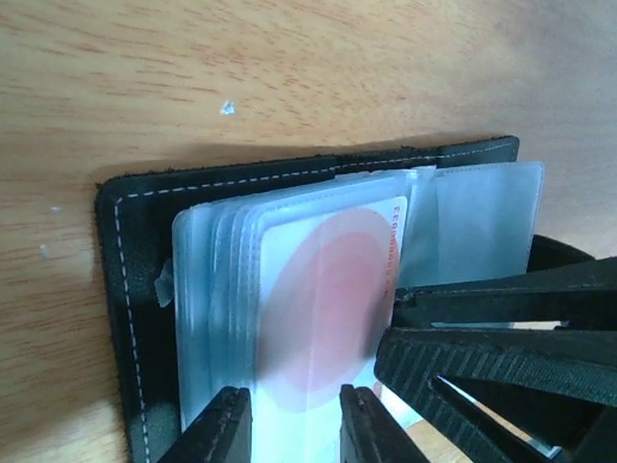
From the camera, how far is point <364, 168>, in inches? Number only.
4.9
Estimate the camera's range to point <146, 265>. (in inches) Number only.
3.5
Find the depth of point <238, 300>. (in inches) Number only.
3.6
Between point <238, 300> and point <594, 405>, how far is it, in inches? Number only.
4.0
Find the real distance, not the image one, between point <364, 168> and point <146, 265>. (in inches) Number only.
2.5
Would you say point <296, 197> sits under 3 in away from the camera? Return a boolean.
false
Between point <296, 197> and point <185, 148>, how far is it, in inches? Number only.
0.9
